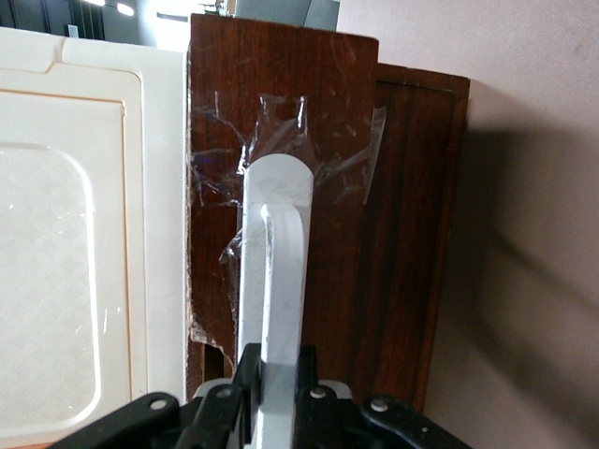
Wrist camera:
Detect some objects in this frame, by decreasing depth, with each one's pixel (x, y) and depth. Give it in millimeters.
- brown wooden cabinet: [374, 277]; 294 mm
- white plastic panel: [72, 259]; 250 mm
- white plastic panel: [113, 113]; 238 mm
- clear plastic tape: [282, 123]; 155 mm

